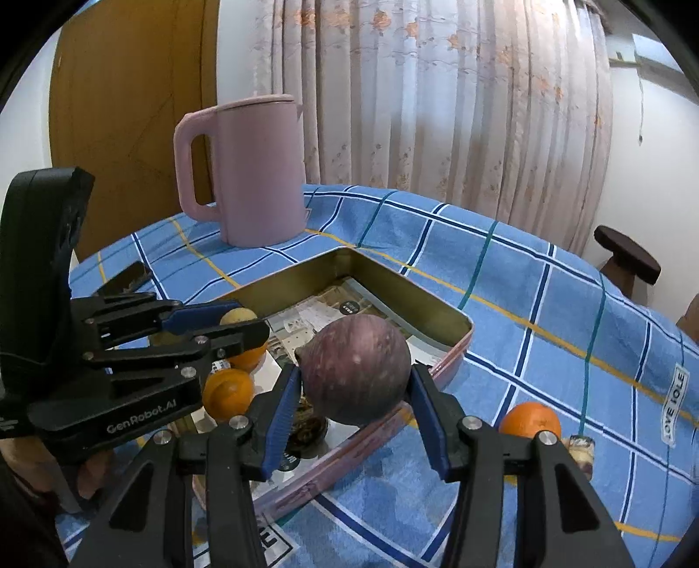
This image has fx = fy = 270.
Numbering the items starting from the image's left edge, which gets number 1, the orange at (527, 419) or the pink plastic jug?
the pink plastic jug
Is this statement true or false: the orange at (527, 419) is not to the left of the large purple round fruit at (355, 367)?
true
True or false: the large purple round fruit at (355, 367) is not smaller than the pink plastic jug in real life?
false
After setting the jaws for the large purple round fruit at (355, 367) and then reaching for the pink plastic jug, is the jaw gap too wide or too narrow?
too narrow
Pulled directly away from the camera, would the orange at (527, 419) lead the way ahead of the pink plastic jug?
no
